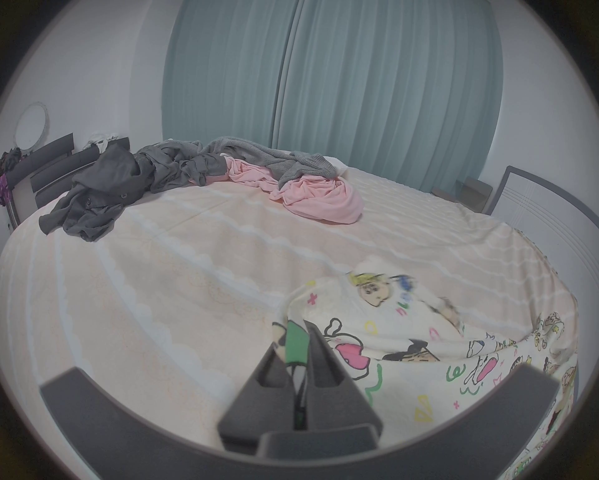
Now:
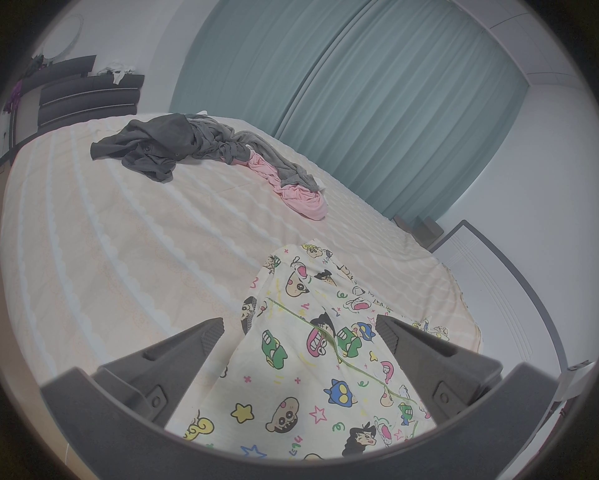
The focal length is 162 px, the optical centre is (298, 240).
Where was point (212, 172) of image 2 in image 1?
[173, 202]
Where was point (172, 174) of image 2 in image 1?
[113, 224]
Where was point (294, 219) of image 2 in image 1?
[312, 233]
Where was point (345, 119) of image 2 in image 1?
[339, 101]
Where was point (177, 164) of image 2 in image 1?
[126, 208]
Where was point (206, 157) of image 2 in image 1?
[169, 186]
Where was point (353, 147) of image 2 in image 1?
[359, 127]
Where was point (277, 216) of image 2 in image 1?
[276, 238]
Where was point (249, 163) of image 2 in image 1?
[229, 175]
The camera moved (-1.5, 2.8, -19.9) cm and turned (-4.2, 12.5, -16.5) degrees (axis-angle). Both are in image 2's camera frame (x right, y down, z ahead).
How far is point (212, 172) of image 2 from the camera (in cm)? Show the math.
Same point in image 1: (173, 202)
Lens distortion: too large to triangulate
Depth ≈ 38.4 cm
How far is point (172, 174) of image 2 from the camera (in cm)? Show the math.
Same point in image 1: (113, 224)
Lens distortion: too large to triangulate
Depth ≈ 29.4 cm
